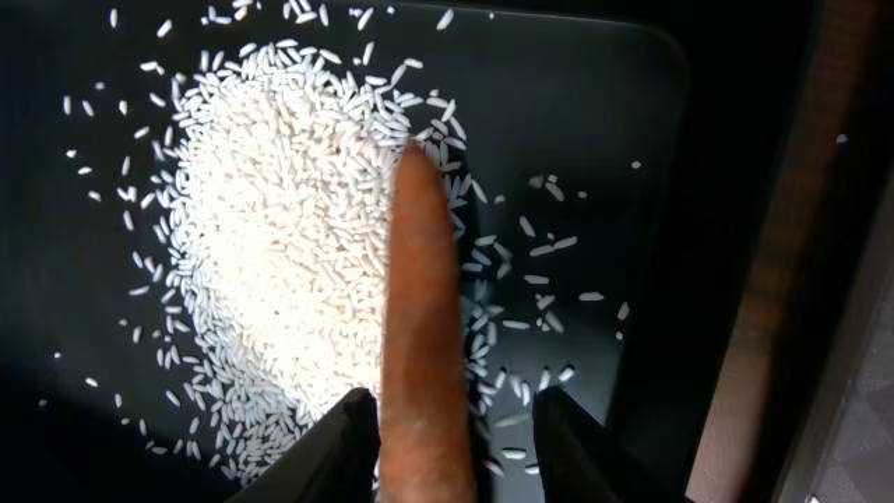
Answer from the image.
From the wrist camera view, is the black tray at (613, 97) on the gripper's left side?
(a) No
(b) Yes
(a)
Tell me the distance from the viewpoint to the carrot at (423, 292).
(a) 116mm
(b) 521mm
(c) 246mm
(d) 54mm
(a)
the depth at the black tray at (613, 97)?
(a) 171mm
(b) 116mm
(c) 252mm
(b)
Sideways adjustment for the carrot at (423, 292)?
left by 6mm
